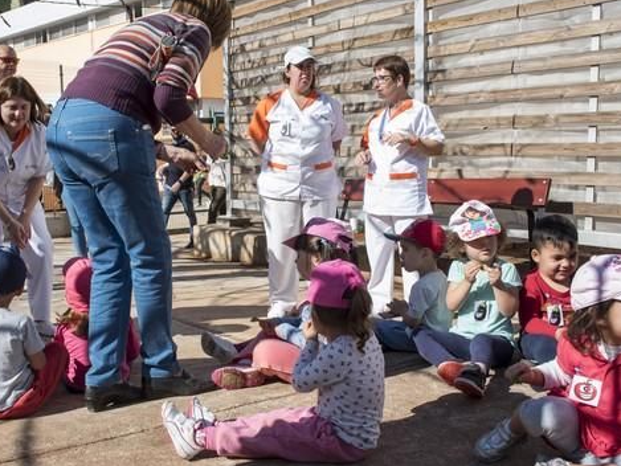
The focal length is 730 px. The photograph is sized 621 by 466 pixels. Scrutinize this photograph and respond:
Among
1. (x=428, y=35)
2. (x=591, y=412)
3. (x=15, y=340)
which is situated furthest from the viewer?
(x=428, y=35)

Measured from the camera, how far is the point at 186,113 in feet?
10.3

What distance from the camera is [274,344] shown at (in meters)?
3.70

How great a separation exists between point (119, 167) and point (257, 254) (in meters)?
4.92

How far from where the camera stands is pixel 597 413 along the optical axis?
262 centimetres

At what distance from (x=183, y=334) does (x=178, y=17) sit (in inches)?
90.2

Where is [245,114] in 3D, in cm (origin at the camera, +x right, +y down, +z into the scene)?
(-82, -149, 923)

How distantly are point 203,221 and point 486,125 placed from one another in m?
8.54

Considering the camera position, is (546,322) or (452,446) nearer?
(452,446)

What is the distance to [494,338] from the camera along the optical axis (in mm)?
3790

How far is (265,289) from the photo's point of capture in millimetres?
6568

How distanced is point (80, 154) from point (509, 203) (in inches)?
154

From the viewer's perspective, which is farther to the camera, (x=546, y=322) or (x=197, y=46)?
(x=546, y=322)

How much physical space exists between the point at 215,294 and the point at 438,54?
117 inches

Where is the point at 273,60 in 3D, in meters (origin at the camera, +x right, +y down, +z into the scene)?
(-0.44, -2.04, 8.69)

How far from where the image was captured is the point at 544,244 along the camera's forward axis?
385 cm

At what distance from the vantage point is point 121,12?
30.6 metres

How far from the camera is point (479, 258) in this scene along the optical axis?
12.7ft

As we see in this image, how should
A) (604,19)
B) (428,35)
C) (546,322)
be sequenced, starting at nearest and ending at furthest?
(546,322)
(604,19)
(428,35)

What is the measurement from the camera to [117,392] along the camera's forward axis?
10.8 feet

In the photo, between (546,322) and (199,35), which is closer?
(199,35)

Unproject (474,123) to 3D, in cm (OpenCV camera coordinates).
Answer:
(144, -96, 660)

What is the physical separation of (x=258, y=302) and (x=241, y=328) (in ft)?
3.33
